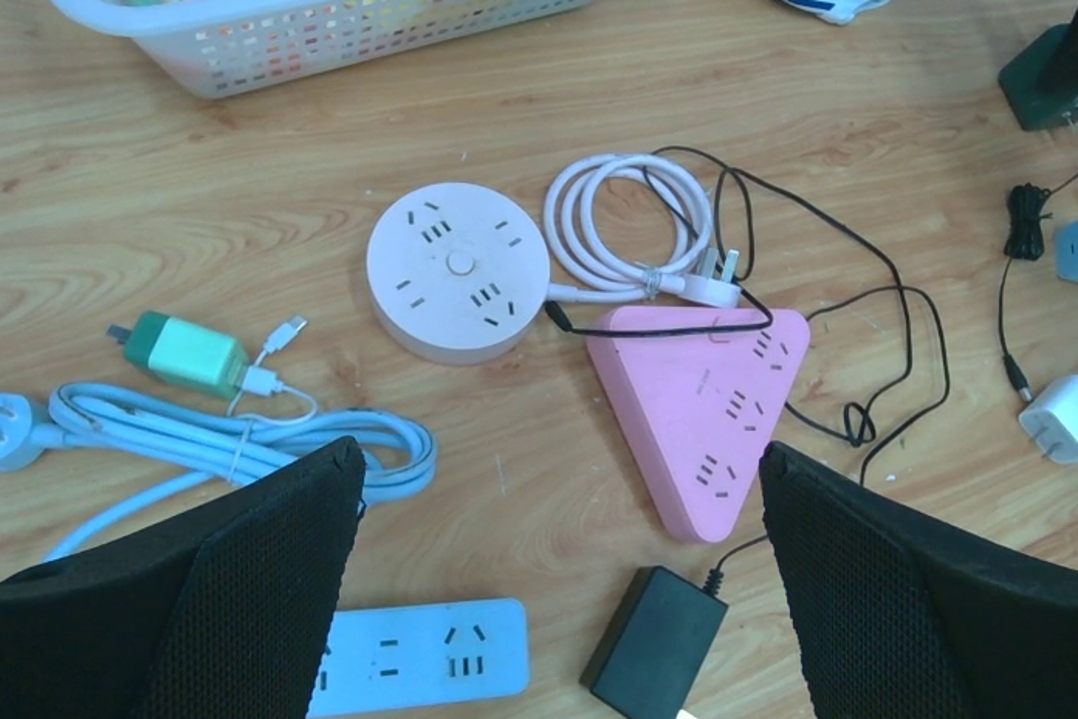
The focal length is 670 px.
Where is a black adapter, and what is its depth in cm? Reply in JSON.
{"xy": [660, 634], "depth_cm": 33.0}
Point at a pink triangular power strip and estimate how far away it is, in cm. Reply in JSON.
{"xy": [696, 389], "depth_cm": 36.3}
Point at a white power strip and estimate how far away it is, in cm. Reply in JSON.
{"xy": [426, 654], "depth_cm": 30.9}
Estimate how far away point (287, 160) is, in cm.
39.4
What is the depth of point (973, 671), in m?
0.070
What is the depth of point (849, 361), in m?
0.435
